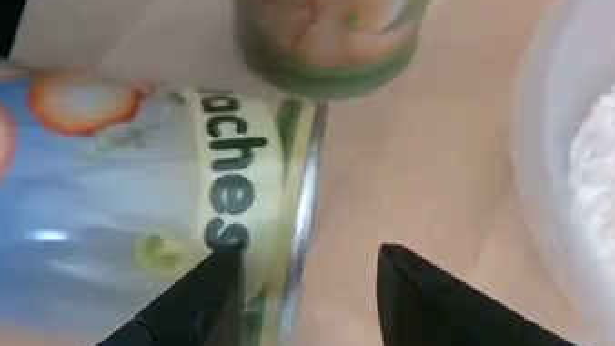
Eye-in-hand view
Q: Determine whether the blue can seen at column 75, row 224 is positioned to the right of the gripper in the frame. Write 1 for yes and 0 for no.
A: 0
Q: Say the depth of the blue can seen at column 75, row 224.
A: From the viewpoint of this photo, the blue can seen at column 75, row 224 is 11.3 cm away.
